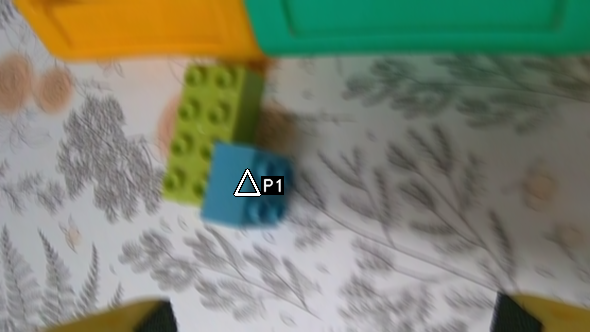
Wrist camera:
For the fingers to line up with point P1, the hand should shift 3.2 centimetres left.
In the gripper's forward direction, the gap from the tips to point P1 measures 7.1 centimetres.
